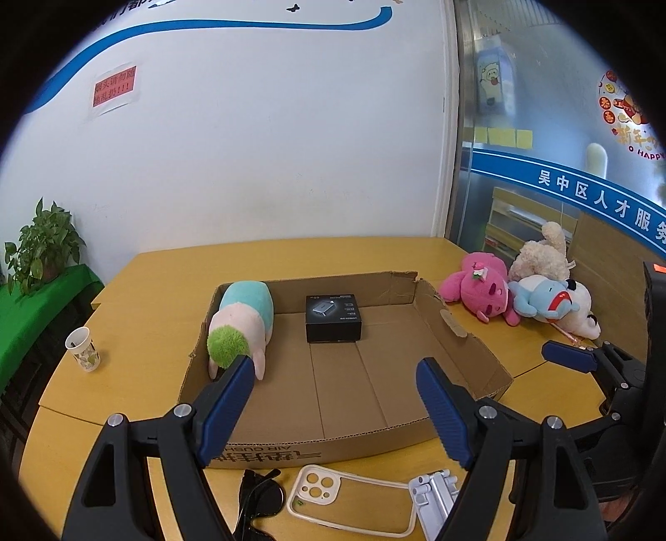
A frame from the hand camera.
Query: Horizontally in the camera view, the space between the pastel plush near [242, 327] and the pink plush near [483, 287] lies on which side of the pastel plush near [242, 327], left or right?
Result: right
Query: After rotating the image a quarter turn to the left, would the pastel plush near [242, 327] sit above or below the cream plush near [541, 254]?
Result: below
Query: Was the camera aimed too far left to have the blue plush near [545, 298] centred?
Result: yes
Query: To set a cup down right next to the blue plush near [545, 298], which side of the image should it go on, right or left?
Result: right
